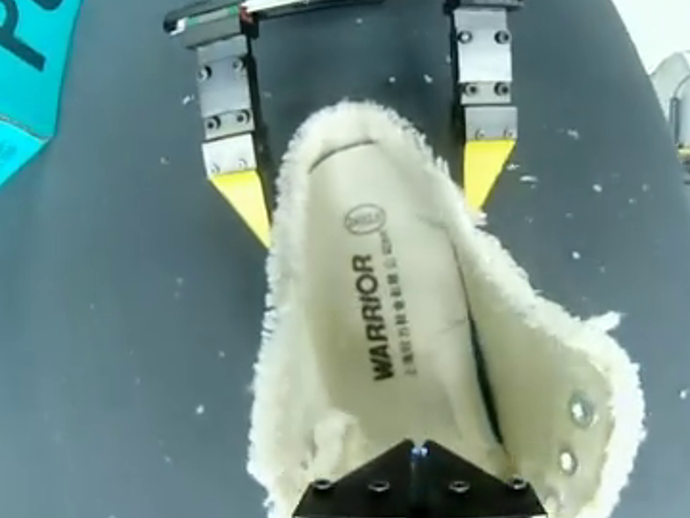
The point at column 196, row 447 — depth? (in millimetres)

190 millimetres

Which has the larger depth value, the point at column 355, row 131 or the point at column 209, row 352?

the point at column 209, row 352

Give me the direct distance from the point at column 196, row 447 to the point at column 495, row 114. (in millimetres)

212 millimetres

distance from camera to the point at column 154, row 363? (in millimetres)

197 millimetres

